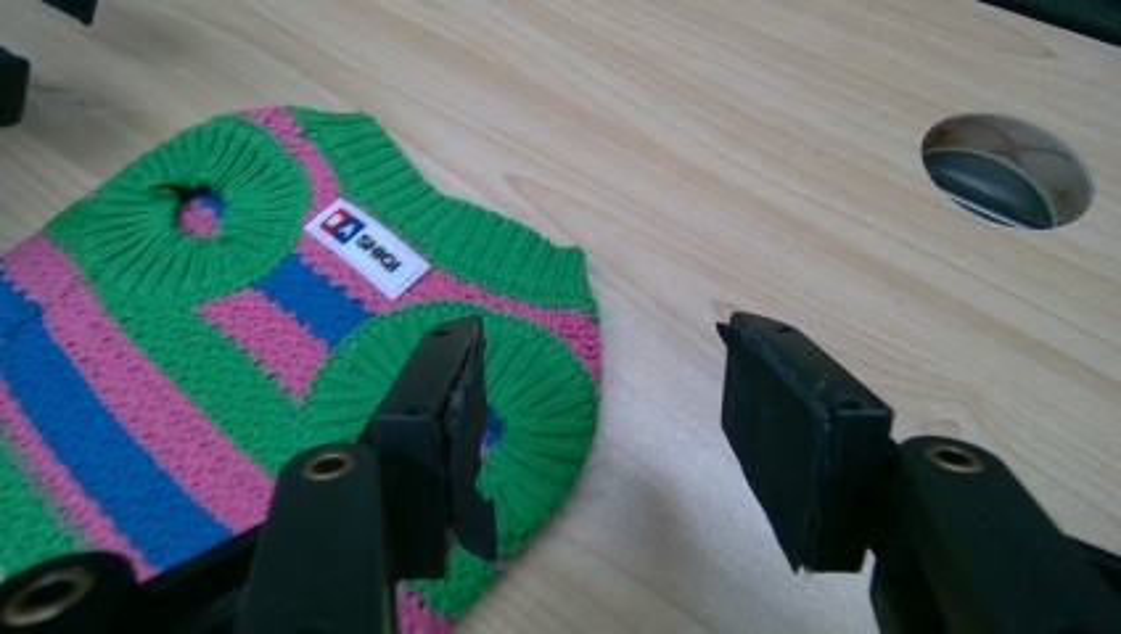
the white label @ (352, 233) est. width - 1.4 cm
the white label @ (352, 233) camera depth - 16.2 cm
